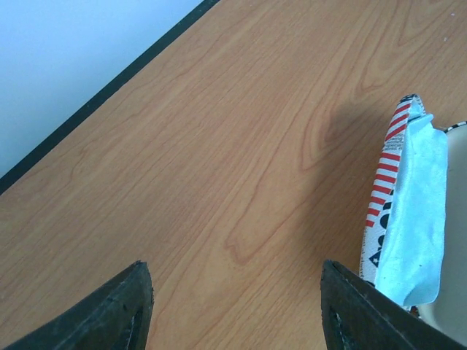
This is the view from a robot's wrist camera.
Distance from the fingertips to the light blue cloth located at (x=411, y=260): 6in.
